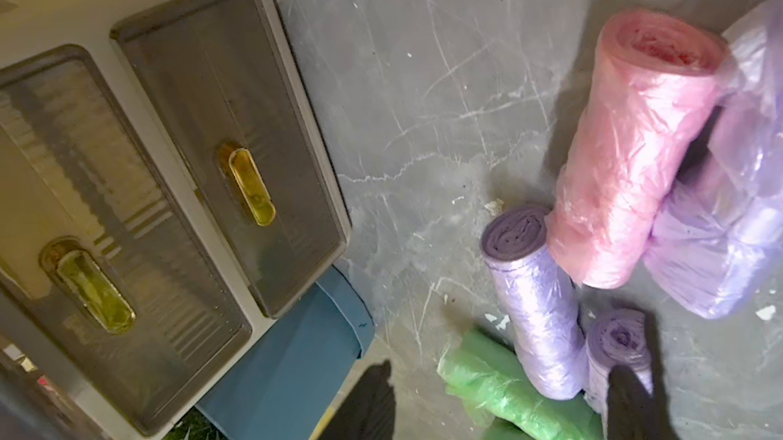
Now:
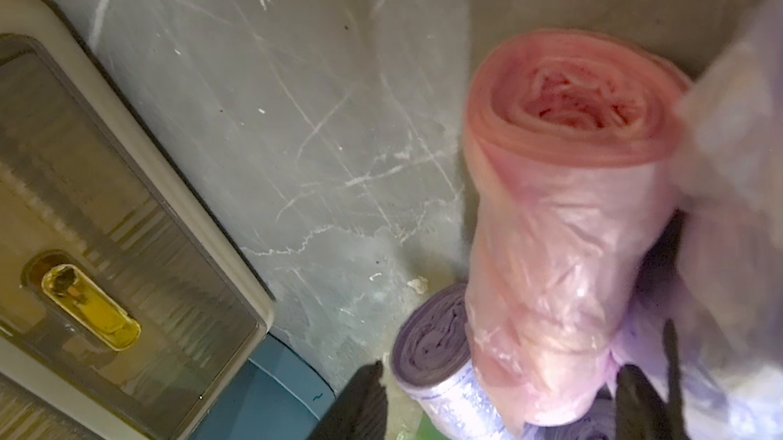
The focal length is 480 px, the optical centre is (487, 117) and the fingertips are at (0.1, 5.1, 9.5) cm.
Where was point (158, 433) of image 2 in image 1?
[265, 303]
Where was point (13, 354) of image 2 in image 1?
[194, 202]
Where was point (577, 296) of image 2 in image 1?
[646, 163]
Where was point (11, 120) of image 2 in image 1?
[229, 37]
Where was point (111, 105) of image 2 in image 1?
[283, 41]
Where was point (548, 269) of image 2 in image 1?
[632, 143]
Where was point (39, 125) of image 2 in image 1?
[242, 45]
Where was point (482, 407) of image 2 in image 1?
[541, 288]
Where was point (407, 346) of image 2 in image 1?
[491, 238]
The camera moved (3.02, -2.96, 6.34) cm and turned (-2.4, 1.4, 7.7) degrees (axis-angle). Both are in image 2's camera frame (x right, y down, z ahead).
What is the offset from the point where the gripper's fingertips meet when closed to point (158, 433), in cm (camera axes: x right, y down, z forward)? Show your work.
Match in image 1: (265, 303)
Lens distortion: small
Corrected for the turn = (265, 303) rotated by (2.4, -1.4, -7.7) degrees = (280, 311)
Shift in x = 280 − 158 = 122 px
Pixels from centre = 280 − 487 = -207 px
Depth = (focal length × move right − pixels from centre × move ahead) ÷ shift = (480 × 3.02 − (-207) × 6.34) ÷ 122 = (1449.6 − (-1312.38)) ÷ 122 = 2761.98 ÷ 122 = 22.6 cm
Right of the camera ≈ -15.6 cm
Down from the camera ≈ 13.9 cm
From the fingertips = (right, down, depth) − fingertips = (-15.6, 13.9, 22.6) − (0.1, 5.1, 9.5) = (-15.7, 8.8, 13.1) cm
Between the fingers? no
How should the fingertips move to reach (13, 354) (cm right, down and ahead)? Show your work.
Match in image 1: (194, 202)
Lens distortion: small
Corrected for the turn = (194, 202) rotated by (2.4, -1.4, -7.7) degrees = (193, 222)
Shift in x = 193 − 13 = 180 px
Pixels from centre = 193 − 487 = -294 px
Depth = (focal length × move right − pixels from centre × move ahead) ÷ shift = (480 × 3.02 − (-294) × 6.34) ÷ 180 = (1449.6 − (-1863.96)) ÷ 180 = 3313.56 ÷ 180 = 18.4 cm
Right of the camera ≈ -18.3 cm
Down from the camera ≈ 8.5 cm
From the fingertips = (right, down, depth) − fingertips = (-18.3, 8.5, 18.4) − (0.1, 5.1, 9.5) = (-18.4, 3.4, 8.9) cm
Between the fingers? no
